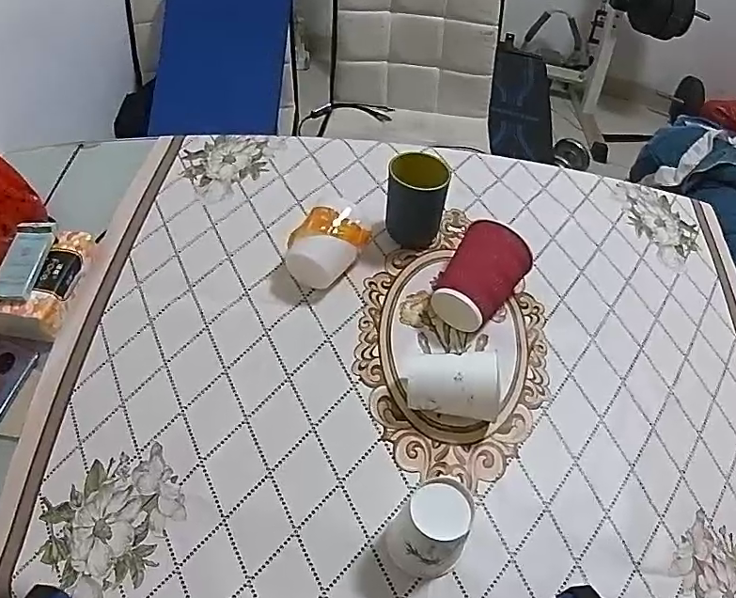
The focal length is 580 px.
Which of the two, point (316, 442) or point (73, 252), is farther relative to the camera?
point (73, 252)

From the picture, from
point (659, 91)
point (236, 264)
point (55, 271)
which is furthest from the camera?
point (659, 91)

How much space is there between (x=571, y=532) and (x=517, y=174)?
1.743ft

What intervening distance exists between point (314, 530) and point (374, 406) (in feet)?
0.47

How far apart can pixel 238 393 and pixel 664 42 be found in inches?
104.33

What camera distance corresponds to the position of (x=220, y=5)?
1.21m

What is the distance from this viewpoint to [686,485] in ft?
1.79

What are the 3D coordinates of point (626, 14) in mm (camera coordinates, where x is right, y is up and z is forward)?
(1080, 1234, 2039)

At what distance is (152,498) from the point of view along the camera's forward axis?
1.648 feet

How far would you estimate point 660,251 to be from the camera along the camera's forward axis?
772 millimetres

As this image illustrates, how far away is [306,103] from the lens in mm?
1578

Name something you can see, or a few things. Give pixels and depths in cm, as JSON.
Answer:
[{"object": "white paper cup", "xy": [452, 385], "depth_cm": 53.7}, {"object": "patterned table", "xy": [231, 385], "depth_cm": 58.7}, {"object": "dark green cup", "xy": [416, 198], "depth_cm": 65.3}, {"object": "orange-and-white cup", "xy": [327, 245], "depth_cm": 63.4}, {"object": "red cup", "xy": [482, 274], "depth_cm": 61.5}]

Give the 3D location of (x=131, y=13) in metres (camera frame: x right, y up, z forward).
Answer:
(-0.559, 0.752, 1.249)

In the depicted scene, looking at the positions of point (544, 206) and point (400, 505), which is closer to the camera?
point (400, 505)

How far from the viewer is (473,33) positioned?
1315mm

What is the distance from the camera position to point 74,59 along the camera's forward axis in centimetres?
104.7

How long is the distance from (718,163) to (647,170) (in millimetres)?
283

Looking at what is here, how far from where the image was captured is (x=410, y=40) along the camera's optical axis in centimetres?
135.1
